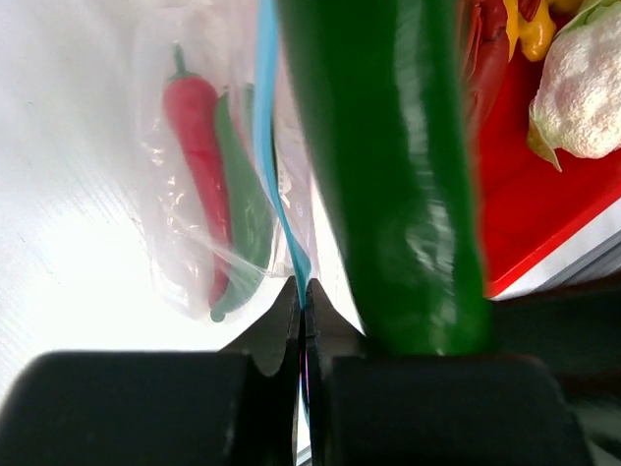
Prompt: What depth would a depth sensor at the camera report for the point at x=462, y=178 in centimeters? Leave out the unit.
Response: 7.4

Prompt: How far back from the lens is the point at x=249, y=150 in centimeters? Leave out the unit.
Response: 26.3

Prompt: Which is the closer of the two, the point at x=439, y=118 or the point at x=40, y=216?
Response: point at x=439, y=118

Prompt: Say the depth of the point at x=550, y=14. I need it in centimeters. Leave out the unit.
Response: 29.6

Prompt: What's the distance between the point at x=550, y=14 and the point at x=40, y=216 in centimeters? Leave out the unit.
Response: 39.6

Prompt: Report the depth value at the point at x=129, y=33. I need it in centimeters. Leave out the unit.
Response: 23.1

Prompt: Range to the point at x=368, y=208 in centimeters? Leave out the unit.
Response: 7.6

